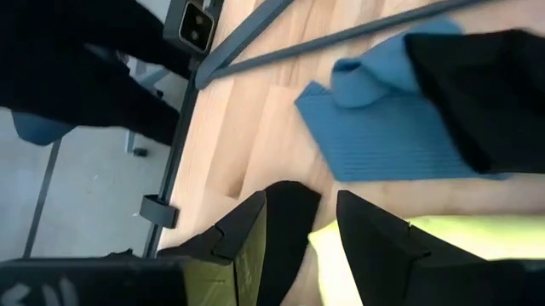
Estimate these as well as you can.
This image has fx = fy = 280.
(1) Lateral shift needed to align the end effector with the black cloth at pixel (479, 70)?
Solution: right 13.4 cm
(2) The black cloth at pixel (479, 70) — how far ahead of the fingertips along the approach axis?
Solution: 10.4 cm
